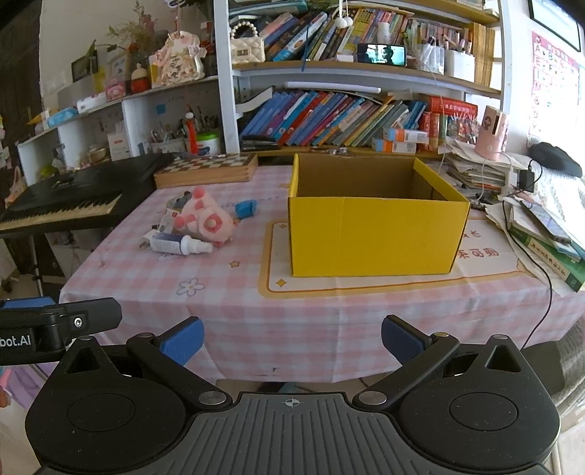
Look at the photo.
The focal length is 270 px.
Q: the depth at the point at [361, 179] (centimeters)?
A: 49.5 cm
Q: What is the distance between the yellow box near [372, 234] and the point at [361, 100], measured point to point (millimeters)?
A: 657 mm
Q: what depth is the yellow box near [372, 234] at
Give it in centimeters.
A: 32.8 cm
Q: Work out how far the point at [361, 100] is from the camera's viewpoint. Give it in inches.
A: 30.3 in
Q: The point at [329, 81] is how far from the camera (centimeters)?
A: 78.0 cm
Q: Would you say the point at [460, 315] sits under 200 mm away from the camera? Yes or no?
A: No
